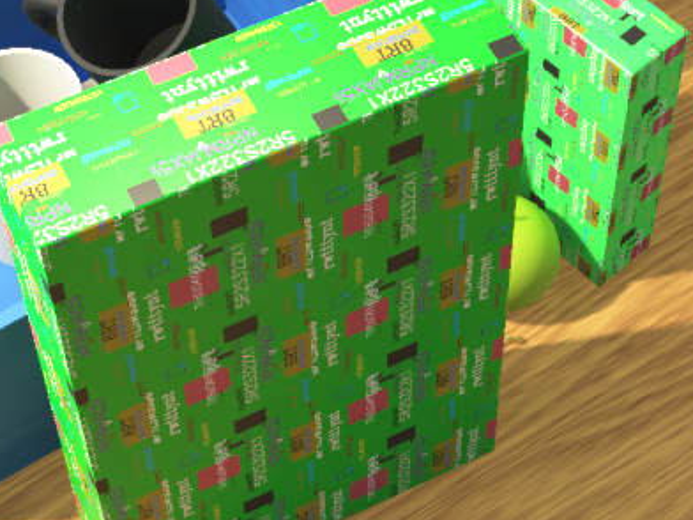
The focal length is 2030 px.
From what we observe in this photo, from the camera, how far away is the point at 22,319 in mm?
902

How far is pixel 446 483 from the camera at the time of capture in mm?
986

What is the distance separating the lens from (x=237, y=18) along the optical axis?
1.146 meters

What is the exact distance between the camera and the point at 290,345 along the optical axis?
32.61 inches

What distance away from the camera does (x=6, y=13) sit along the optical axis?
3.441 feet

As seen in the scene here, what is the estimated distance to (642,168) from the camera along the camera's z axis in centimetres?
98.7

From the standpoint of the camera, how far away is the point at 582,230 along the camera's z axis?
1.026 m

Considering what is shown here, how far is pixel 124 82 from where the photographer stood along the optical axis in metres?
0.740

